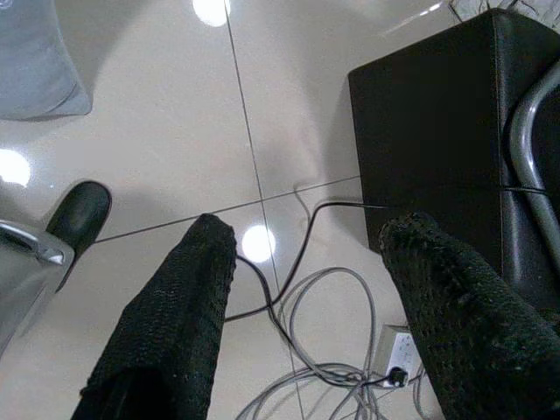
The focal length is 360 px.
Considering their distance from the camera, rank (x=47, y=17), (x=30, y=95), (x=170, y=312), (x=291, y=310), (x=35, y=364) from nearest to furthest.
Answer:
(x=170, y=312), (x=47, y=17), (x=30, y=95), (x=35, y=364), (x=291, y=310)

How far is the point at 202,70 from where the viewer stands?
0.636 m

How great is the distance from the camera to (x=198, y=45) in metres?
0.628

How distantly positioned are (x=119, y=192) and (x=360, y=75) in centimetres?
52.9

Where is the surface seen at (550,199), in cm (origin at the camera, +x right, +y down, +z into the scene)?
(37.5, -1.1, 47.8)

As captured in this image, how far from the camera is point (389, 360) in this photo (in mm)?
831

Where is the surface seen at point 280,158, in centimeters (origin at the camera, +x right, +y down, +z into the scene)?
(0.3, -9.7, 71.3)

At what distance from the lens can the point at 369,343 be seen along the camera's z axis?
0.842m

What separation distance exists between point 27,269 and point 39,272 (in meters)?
0.010

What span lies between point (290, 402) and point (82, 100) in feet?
2.392

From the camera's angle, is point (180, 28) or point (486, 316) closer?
point (486, 316)

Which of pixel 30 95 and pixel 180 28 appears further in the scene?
pixel 180 28

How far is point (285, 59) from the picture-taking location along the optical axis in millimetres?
696

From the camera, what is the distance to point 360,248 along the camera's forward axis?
81.7 centimetres

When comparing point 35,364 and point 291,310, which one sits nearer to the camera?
point 35,364

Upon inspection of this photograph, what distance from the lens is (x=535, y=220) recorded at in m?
0.497

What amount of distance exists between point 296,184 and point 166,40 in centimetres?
35.7

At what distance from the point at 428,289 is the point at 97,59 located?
642 mm

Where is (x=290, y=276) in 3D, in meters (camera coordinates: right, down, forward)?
(0.026, 0.149, 0.743)

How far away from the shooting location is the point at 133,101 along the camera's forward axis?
0.596 meters

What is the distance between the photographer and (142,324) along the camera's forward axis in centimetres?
6.0

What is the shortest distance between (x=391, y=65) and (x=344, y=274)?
44.7 centimetres

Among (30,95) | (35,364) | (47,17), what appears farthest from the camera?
(35,364)
